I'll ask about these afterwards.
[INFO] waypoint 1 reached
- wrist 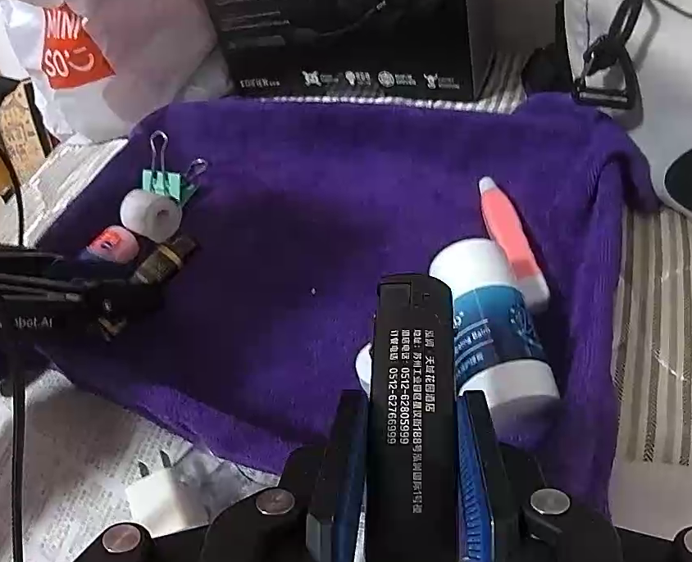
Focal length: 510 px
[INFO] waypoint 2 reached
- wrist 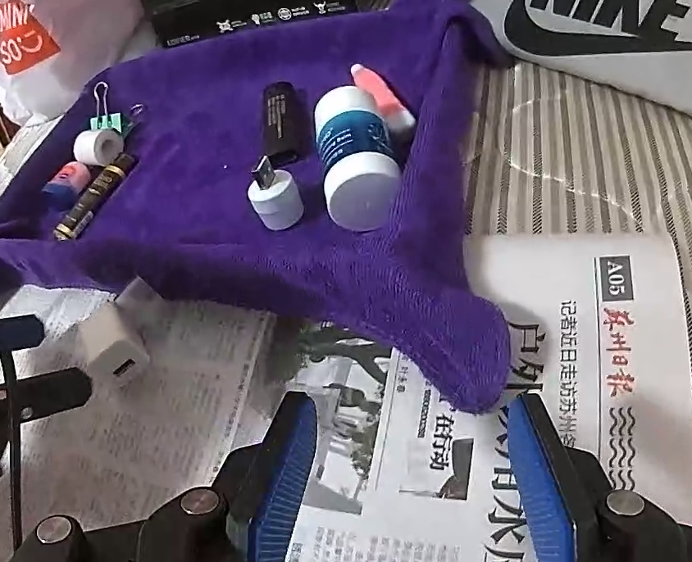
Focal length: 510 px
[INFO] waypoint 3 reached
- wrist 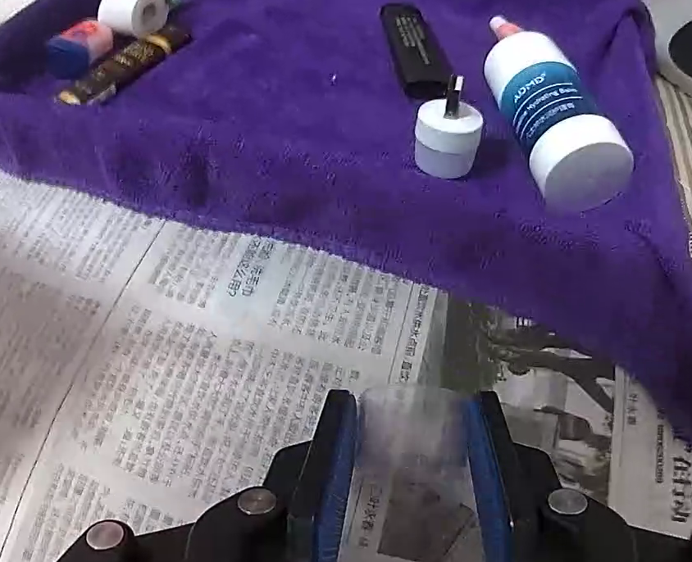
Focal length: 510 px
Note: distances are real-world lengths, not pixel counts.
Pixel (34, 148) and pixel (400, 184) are 0.148 meters apart.
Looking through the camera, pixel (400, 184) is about 0.131 meters away.
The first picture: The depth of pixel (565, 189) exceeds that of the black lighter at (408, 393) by 0.119 meters.
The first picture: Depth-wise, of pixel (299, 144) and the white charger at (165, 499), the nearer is the white charger at (165, 499).
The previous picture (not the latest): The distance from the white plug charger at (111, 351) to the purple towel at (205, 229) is 0.087 meters.
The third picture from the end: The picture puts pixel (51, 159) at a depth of 0.463 meters.
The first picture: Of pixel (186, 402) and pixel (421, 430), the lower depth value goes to pixel (421, 430).
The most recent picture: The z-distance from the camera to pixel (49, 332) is 0.147 meters.
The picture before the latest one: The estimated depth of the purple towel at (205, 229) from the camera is 0.270 meters.
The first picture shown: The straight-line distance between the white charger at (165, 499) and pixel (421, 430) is 0.120 meters.
